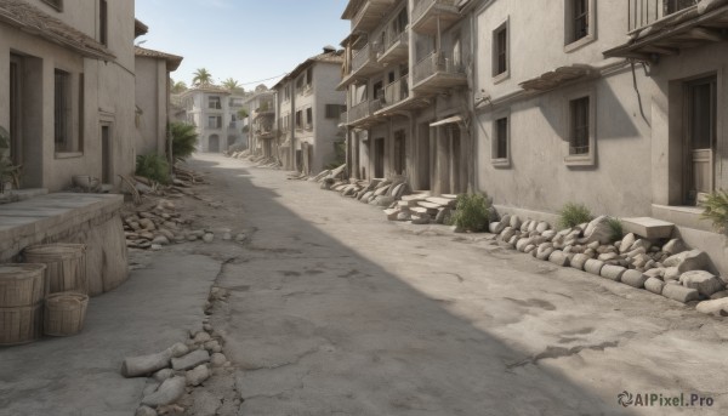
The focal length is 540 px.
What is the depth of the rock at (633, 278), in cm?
797.7
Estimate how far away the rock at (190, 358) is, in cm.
452.9
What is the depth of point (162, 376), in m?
4.199
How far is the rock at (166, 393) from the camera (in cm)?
386.3
